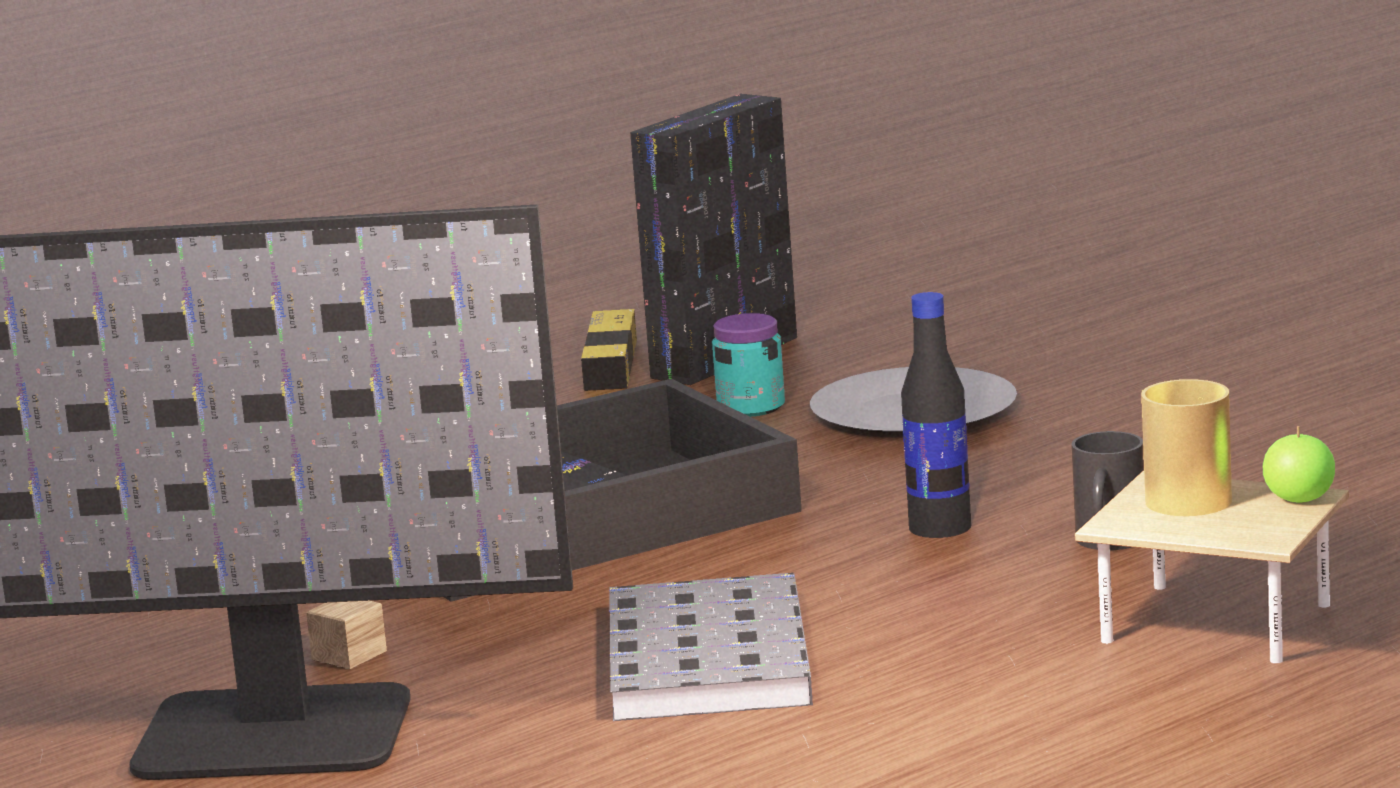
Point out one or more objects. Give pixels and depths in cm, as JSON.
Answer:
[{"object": "bottle", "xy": [934, 429], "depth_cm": 314.2}, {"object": "box", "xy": [712, 228], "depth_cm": 368.8}]

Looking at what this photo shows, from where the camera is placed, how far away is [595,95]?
5162mm

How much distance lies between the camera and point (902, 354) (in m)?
3.748

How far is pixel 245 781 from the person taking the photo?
274.7 cm

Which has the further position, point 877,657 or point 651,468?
point 651,468

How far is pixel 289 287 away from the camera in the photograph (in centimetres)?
270.8

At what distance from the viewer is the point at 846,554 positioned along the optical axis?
10.338 ft

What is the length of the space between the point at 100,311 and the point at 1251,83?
2.572 metres

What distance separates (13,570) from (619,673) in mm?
518

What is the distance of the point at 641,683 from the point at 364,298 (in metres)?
0.406

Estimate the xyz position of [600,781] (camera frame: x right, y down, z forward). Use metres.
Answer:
(-0.080, 0.313, 2.695)

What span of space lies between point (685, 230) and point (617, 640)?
0.840 m

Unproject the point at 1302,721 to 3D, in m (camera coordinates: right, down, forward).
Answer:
(0.489, 0.266, 2.705)

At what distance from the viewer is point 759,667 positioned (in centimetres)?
282.9

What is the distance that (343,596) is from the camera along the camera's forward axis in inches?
109.82

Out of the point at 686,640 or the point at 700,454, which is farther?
the point at 700,454

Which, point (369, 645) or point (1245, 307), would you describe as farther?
point (1245, 307)

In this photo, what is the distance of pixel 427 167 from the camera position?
4.785m
